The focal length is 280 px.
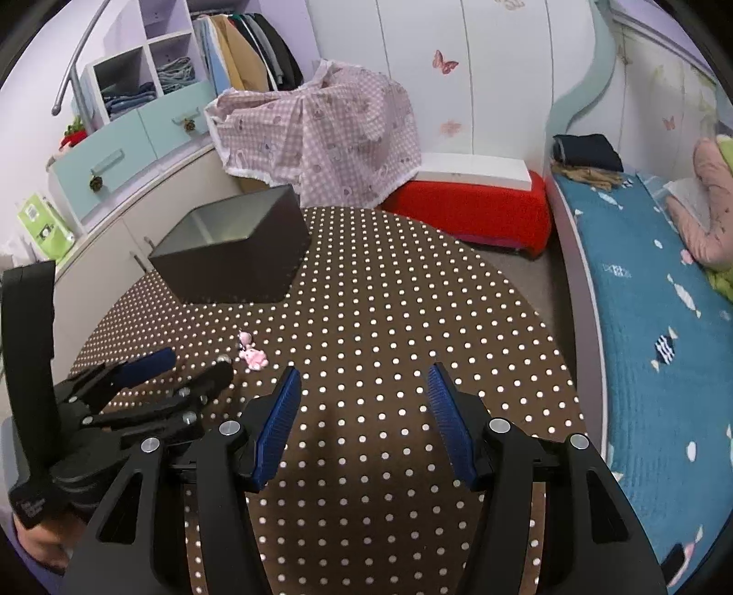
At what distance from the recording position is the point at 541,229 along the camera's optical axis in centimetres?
103.6

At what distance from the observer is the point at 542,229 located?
1032 millimetres

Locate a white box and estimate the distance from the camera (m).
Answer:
[475,171], 1.064 m

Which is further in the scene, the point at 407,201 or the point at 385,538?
the point at 407,201

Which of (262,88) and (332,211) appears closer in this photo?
(332,211)

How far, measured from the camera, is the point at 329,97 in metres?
0.72

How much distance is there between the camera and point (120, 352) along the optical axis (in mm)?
243

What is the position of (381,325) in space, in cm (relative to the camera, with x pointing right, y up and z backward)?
(1.5, -1.4, -20.1)

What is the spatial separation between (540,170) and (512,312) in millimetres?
1427

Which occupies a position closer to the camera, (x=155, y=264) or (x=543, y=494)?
(x=543, y=494)

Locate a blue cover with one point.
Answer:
(650, 320)

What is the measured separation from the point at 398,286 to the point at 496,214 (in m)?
1.10

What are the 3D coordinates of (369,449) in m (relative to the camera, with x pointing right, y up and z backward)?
(0.005, -0.080, -0.143)

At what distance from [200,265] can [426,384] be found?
0.21m

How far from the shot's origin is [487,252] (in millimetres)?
1280

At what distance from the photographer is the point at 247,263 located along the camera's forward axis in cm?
21.0

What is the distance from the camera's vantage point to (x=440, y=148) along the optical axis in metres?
1.29

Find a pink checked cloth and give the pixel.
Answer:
(320, 133)

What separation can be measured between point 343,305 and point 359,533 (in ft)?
0.54

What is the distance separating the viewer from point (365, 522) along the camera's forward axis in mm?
114
